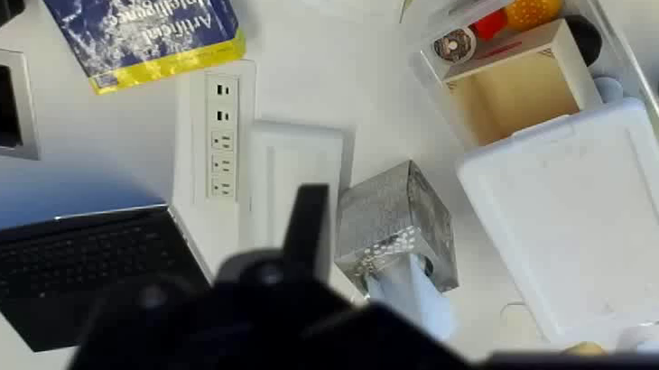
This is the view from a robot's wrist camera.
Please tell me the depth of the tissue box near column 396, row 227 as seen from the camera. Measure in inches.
29.4 in.
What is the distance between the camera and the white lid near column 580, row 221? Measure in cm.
72.3 cm.
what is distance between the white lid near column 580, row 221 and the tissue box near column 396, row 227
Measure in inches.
8.1 in.
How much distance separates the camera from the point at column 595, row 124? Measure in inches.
25.7 in.
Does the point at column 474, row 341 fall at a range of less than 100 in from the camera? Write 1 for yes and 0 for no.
1
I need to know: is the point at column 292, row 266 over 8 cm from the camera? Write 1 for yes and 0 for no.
1
